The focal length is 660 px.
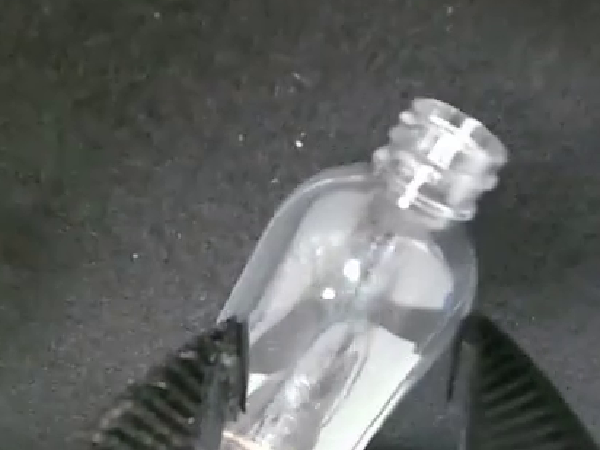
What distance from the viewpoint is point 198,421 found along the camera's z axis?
0.104 metres

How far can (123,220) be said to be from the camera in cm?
14.6

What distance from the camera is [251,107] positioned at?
129 mm

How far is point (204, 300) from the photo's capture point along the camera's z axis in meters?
0.155

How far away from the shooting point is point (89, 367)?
172mm

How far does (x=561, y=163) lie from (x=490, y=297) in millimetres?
34

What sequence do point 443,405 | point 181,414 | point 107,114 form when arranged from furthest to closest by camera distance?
point 443,405, point 107,114, point 181,414

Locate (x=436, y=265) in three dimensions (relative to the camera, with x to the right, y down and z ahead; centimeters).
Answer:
(2.6, 0.8, 12.6)

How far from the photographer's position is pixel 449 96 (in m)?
0.124

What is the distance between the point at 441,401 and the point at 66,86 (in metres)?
0.113

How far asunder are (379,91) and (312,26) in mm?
17

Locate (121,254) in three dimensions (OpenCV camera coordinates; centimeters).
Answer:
(-4.0, 0.7, 15.1)

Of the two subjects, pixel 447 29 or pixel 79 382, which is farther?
pixel 79 382

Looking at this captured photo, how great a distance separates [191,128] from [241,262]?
33 millimetres

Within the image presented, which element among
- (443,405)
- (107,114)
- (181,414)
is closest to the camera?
(181,414)

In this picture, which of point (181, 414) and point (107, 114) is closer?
point (181, 414)

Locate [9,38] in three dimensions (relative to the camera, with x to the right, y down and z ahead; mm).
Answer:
(-54, -35, 127)

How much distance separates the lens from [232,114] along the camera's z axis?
0.130 meters

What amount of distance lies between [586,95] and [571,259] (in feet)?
0.120

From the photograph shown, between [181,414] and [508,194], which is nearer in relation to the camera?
[181,414]

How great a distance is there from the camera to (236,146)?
0.134 metres

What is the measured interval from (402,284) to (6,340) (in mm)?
105

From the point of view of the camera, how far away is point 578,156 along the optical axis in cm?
12.9
